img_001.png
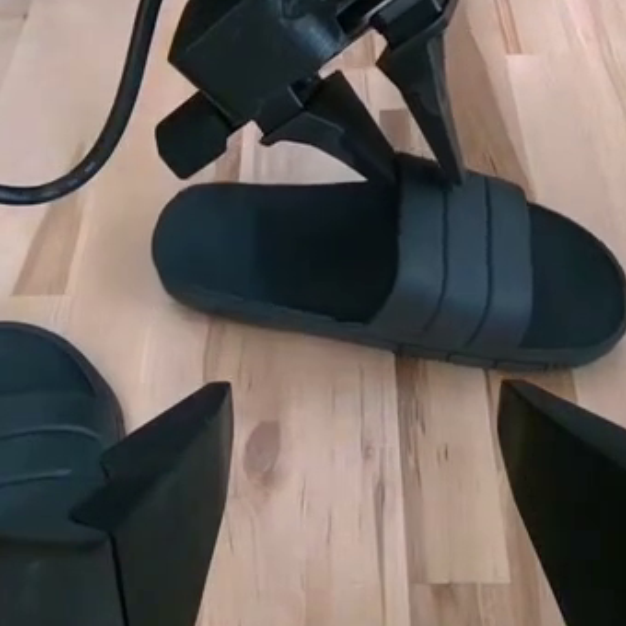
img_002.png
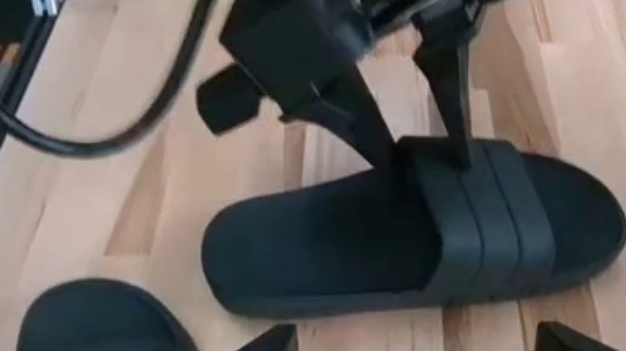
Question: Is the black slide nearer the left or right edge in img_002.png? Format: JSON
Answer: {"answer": "right"}

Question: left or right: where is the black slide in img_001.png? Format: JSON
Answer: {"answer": "right"}

